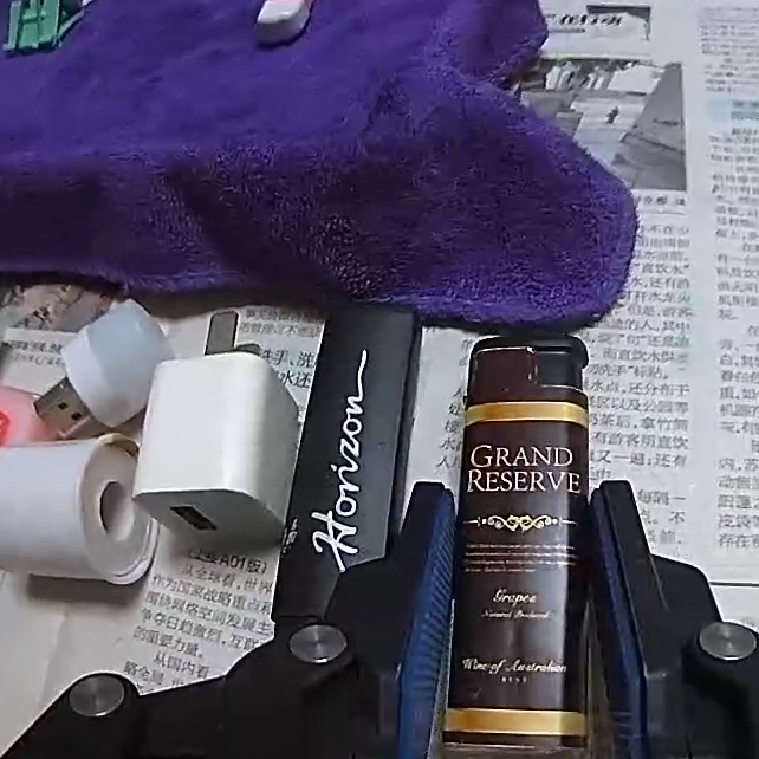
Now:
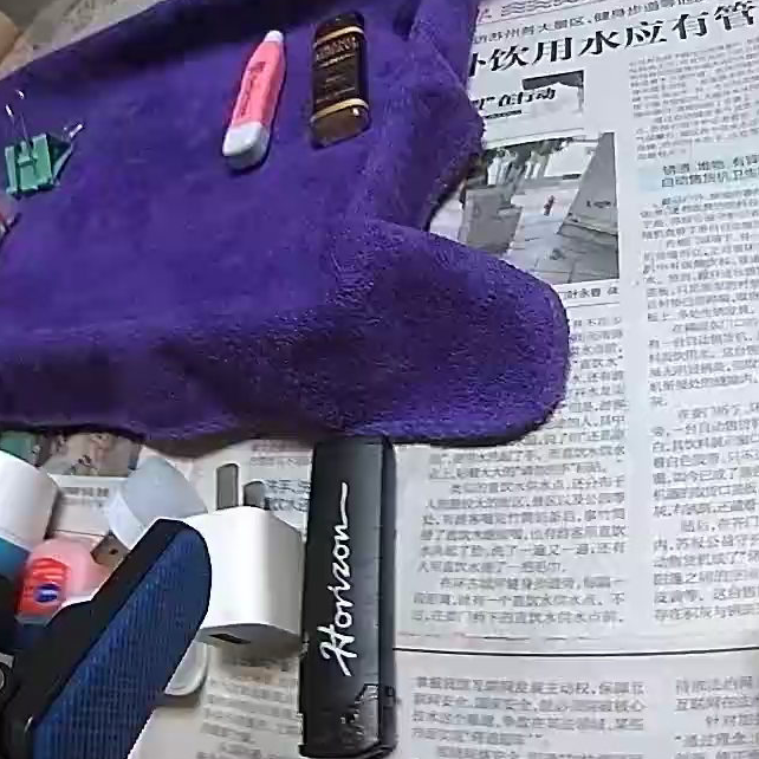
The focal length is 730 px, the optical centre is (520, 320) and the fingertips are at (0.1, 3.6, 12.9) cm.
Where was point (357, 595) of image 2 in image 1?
[365, 479]
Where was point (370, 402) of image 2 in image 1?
[404, 269]
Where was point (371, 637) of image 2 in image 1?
[379, 531]
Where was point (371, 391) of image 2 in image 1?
[407, 257]
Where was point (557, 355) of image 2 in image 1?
[622, 249]
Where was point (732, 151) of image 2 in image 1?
out of view
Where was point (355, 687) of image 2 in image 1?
[350, 588]
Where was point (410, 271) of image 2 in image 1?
[483, 124]
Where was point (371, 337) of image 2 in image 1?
[423, 191]
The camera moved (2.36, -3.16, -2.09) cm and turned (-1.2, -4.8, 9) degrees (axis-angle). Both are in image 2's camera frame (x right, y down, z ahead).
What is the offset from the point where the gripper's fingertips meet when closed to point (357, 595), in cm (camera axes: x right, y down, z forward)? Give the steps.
In image 1: (365, 479)
Lens distortion: too large to triangulate
Depth by eye ≈ 15.0 cm
Right of the camera ≈ -3.6 cm
Down from the camera ≈ 6.1 cm
From the fingertips = (right, down, depth) - fingertips = (-3.6, 6.1, 15.0) - (0.1, 3.6, 12.9) = (-3.7, 2.5, 2.1) cm
If I closed now, would that point be between the fingertips? no
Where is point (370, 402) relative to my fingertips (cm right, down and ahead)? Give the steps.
In image 1: (404, 269)
Lens distortion: small
Corrected for the turn = (404, 269) rotated by (1.2, 4.8, -9) degrees = (458, 268)
Disparity in y = 268 - 402 = -134 px
Pixels from centre = 268 - 320 = -52 px
Depth = (focal length * move down - pixels from centre * move ahead) / disparity = (730 * (-3.16) - (-52) * (-2.09)) / (-134) = (-2306.8 - 108.68) / (-134) = -2415.48 / (-134) = 18.0 cm
Right of the camera = (x - centre x) * depth / focal length = (370 - 520) * 18.0 / 730 = -3.7 cm
Down from the camera = (y - centre y) * depth / focal length = (402 - 320) * 18.0 / 730 = 2.0 cm
From the fingertips = (right, down, depth) - fingertips = (-3.7, 2.0, 18.0) - (0.1, 3.6, 12.9) = (-3.8, -1.6, 5.1) cm
If I closed now, would that point be between the fingertips? no
